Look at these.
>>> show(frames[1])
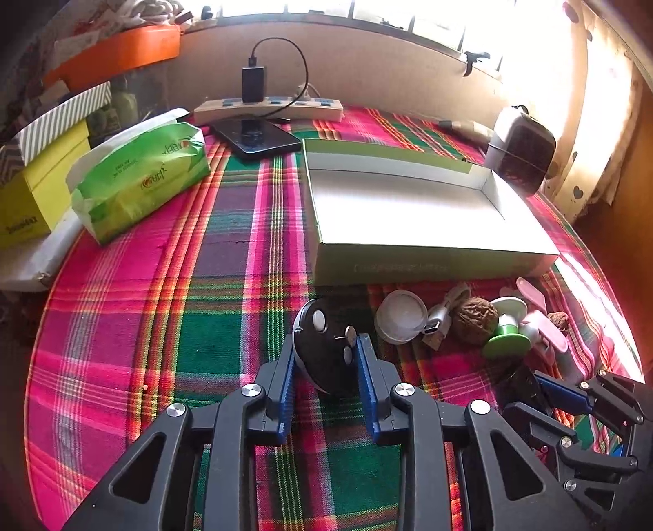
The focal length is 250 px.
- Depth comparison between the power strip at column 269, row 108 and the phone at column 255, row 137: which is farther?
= power strip
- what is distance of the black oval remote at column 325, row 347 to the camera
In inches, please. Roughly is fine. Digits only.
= 4
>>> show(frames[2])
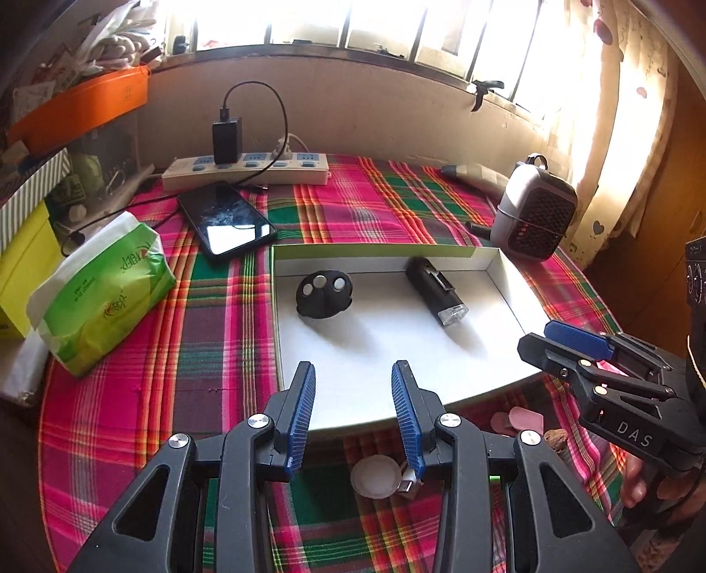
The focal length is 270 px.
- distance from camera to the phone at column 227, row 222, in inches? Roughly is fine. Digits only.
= 10
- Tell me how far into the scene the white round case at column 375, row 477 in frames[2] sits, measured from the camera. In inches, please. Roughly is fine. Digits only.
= 5
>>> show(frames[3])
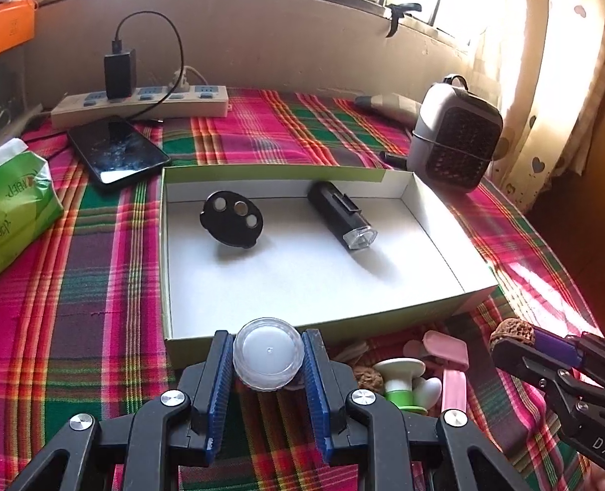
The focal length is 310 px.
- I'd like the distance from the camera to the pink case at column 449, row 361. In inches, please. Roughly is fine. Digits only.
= 7
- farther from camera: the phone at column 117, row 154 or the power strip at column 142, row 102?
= power strip
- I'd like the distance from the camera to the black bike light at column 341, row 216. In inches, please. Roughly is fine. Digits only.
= 10
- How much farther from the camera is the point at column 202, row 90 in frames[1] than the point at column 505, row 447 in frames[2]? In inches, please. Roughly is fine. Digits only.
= 13
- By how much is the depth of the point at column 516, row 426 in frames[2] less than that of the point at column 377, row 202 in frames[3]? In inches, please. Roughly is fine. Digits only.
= 6
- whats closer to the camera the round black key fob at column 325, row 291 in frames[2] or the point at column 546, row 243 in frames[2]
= round black key fob at column 325, row 291 in frames[2]
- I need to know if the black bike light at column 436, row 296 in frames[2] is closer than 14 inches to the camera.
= Yes.
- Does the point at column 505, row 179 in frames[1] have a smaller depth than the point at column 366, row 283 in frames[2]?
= No.
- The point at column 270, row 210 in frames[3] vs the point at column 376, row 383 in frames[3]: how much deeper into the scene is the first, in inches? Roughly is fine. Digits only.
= 4
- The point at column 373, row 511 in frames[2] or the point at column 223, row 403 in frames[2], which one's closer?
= point at column 373, row 511 in frames[2]
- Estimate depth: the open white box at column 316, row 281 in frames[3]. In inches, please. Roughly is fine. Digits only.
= 8
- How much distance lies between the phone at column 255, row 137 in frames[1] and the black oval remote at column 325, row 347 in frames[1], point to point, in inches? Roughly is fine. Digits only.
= 11
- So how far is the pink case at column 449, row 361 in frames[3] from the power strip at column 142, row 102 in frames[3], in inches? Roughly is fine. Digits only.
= 17
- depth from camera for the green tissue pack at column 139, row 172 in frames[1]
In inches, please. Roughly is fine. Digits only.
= 6
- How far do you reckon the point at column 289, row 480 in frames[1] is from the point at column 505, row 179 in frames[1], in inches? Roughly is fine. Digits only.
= 17
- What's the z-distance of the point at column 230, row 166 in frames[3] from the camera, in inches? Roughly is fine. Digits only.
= 9
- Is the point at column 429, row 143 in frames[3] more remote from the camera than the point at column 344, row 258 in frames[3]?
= Yes.
